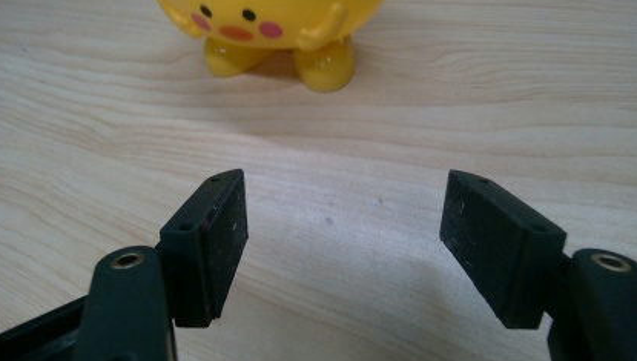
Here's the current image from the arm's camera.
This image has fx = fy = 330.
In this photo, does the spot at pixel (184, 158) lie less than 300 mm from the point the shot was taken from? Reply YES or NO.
YES
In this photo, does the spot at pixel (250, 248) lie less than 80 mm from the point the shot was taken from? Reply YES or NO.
NO
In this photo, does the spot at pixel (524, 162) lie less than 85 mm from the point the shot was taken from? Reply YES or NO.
NO
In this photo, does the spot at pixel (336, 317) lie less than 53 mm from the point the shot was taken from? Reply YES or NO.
NO
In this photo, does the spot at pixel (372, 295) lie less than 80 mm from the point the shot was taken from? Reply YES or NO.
NO
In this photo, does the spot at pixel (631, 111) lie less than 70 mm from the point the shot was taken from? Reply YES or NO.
NO
